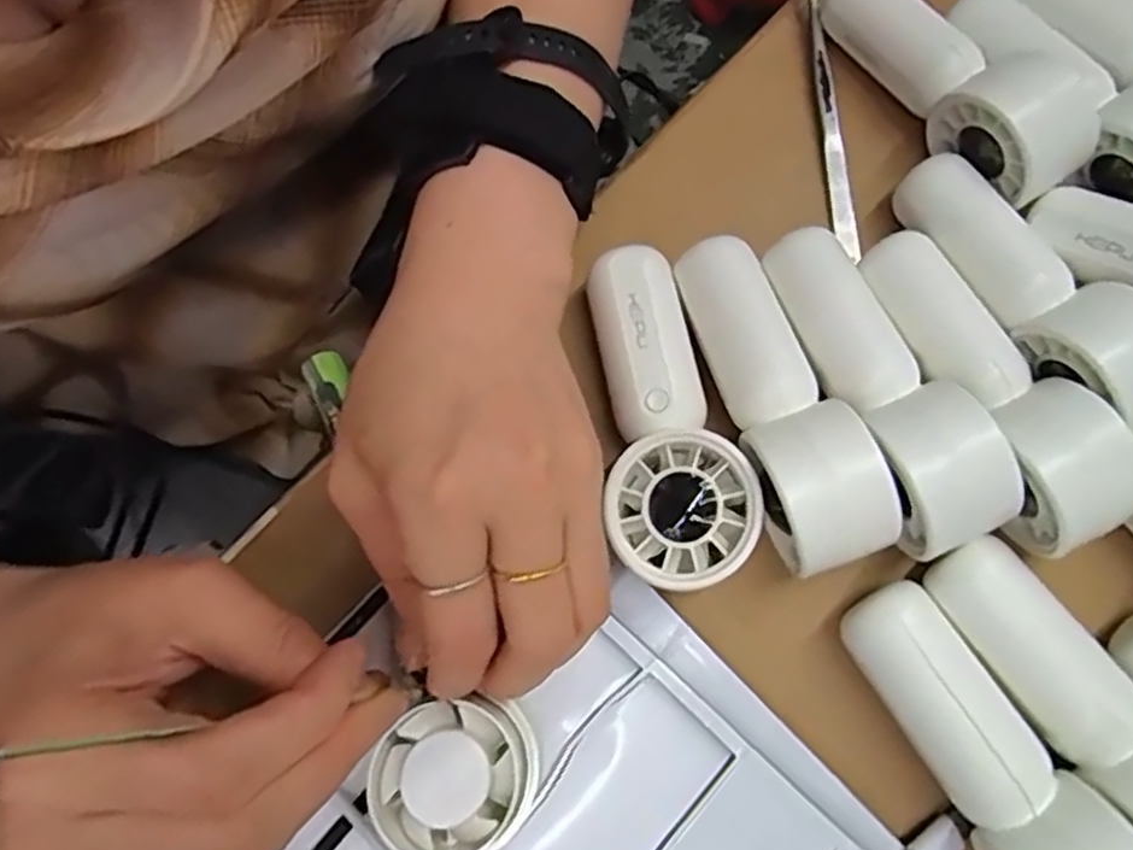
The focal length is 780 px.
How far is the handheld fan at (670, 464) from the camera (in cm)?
25.3
